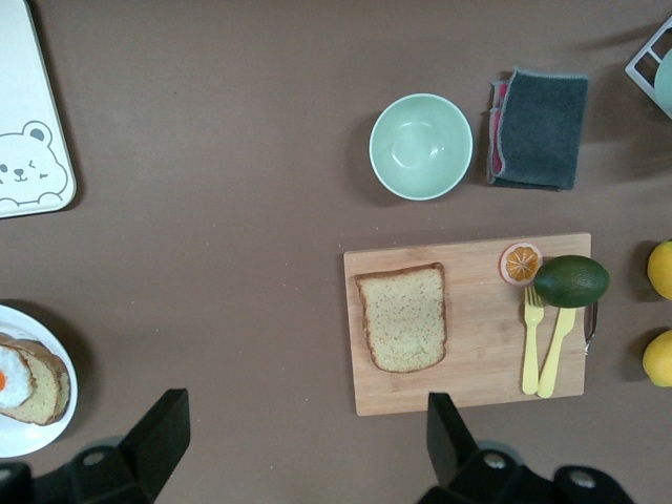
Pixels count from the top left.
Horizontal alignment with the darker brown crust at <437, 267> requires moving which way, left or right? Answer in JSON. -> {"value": "right"}
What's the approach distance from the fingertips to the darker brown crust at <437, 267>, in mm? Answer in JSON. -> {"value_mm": 370}
